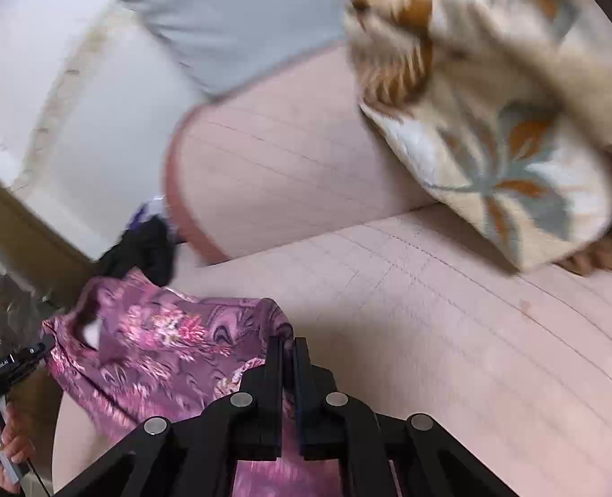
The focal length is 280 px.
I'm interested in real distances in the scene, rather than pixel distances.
the spot at pixel (253, 123) → the spot at pixel (303, 210) length = 15.5 centimetres
distant one of the spot at pixel (321, 114), the spot at pixel (247, 148) = The spot at pixel (247, 148)
camera depth of the spot at pixel (399, 322) = 27.5 centimetres
the spot at pixel (214, 70) depth estimate = 39.9 centimetres
